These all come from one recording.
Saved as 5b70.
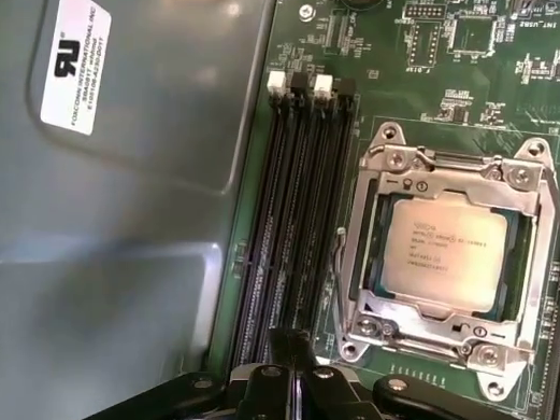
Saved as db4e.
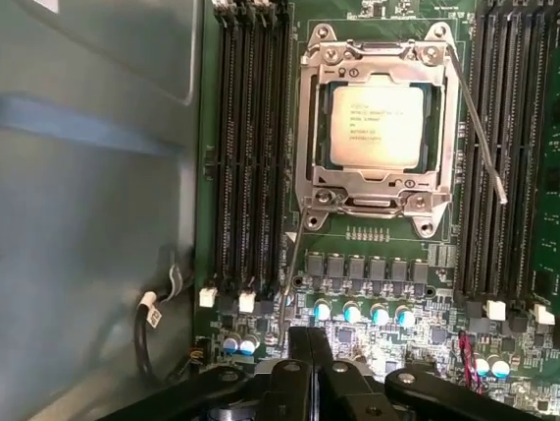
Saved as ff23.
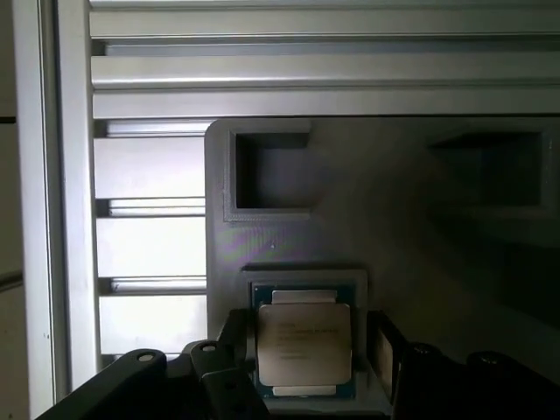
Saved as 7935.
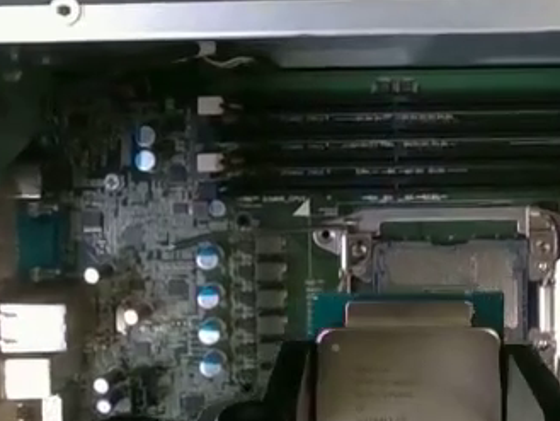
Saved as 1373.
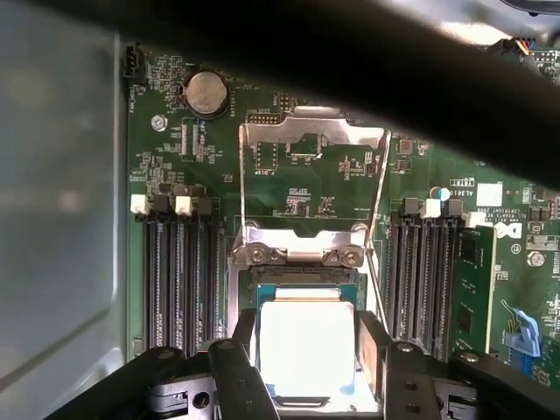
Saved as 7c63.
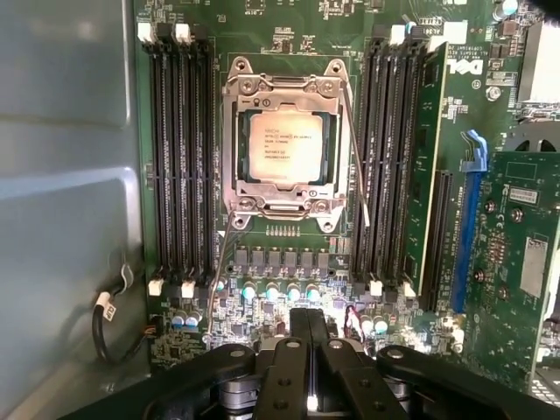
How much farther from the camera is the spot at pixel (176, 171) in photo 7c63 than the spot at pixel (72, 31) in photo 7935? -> 9.7cm
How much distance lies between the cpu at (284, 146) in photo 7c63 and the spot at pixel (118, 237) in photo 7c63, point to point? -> 11.1cm
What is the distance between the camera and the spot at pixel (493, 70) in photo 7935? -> 24.5cm
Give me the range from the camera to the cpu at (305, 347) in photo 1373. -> 14.7cm
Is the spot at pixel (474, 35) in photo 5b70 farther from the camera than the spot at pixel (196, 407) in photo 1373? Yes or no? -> yes
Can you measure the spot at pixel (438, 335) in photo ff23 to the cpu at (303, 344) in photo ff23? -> 7.0cm
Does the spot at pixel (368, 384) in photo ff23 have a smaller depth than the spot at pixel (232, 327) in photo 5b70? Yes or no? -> yes
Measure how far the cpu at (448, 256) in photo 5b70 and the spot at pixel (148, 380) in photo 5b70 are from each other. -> 12.4cm
